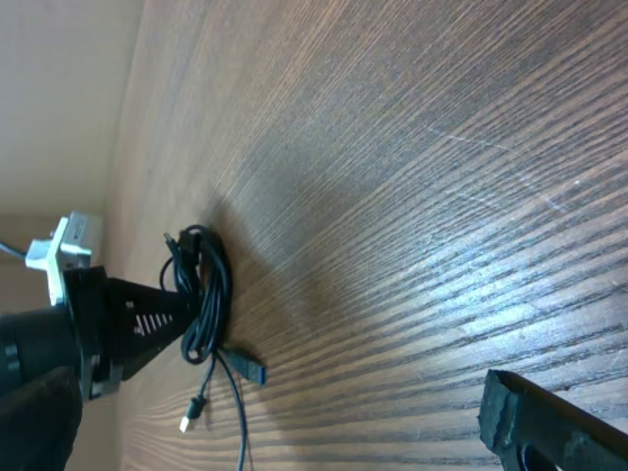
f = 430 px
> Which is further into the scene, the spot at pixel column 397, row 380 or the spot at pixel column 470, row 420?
The spot at pixel column 397, row 380.
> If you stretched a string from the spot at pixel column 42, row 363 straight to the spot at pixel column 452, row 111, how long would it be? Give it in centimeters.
27.1 centimetres.
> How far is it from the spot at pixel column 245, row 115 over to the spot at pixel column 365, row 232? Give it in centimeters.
14.5 centimetres.
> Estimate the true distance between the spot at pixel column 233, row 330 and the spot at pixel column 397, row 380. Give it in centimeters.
16.4 centimetres.
